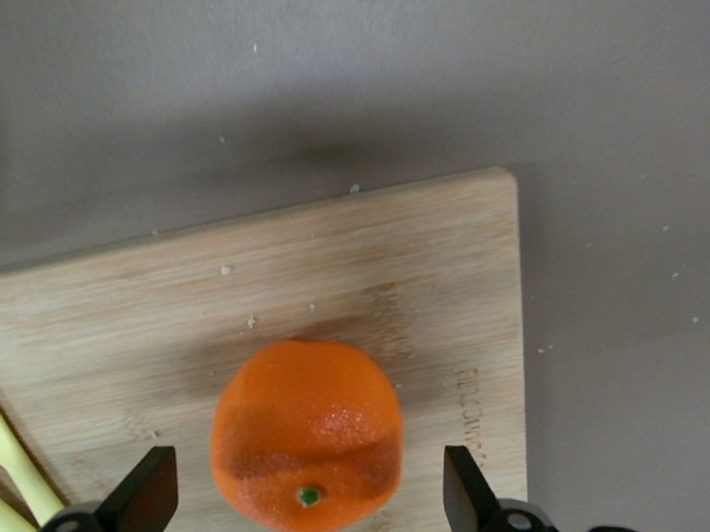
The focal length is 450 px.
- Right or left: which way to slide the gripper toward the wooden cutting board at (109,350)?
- left
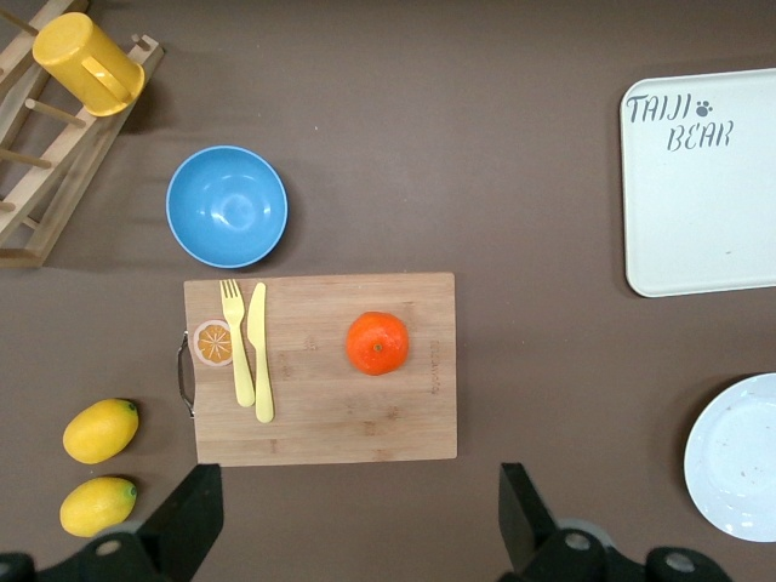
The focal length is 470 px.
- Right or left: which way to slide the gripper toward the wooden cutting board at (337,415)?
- left
